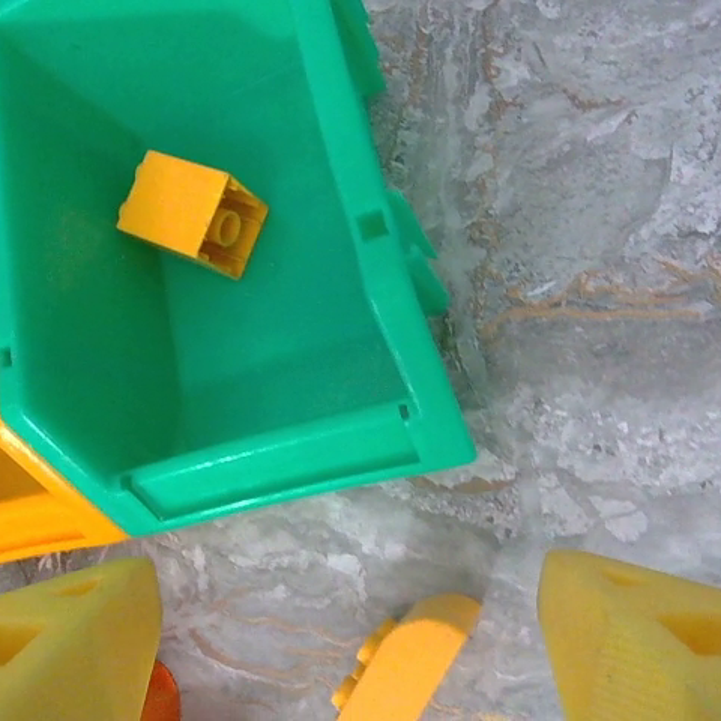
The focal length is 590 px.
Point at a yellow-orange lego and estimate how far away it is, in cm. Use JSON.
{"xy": [406, 660], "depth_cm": 16.4}
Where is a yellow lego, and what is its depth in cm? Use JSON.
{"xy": [188, 209], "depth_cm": 20.7}
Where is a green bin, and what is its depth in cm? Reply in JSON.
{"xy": [193, 394], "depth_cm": 23.4}
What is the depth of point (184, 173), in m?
0.209
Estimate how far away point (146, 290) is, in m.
0.233
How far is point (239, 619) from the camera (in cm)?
21.8
